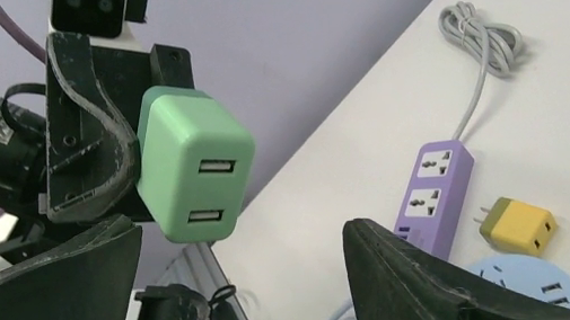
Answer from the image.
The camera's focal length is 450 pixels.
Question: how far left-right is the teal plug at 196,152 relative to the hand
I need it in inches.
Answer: Centering the tool tip on the teal plug at 196,152 calls for a sideways translation of 0.5 inches to the left.

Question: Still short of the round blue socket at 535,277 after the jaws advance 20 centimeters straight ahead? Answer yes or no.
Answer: no

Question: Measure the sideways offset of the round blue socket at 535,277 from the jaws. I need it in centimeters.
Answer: The lateral move that lines the hand up with the round blue socket at 535,277 is 22.3 centimeters to the right.

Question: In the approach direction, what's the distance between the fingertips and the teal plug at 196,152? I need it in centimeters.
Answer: The along-axis distance from the fingertips to the teal plug at 196,152 works out to 0.9 centimeters.

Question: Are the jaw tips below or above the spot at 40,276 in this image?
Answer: The jaw tips appear above the spot at 40,276 in the image.

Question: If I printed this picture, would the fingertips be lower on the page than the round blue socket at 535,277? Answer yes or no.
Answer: No.

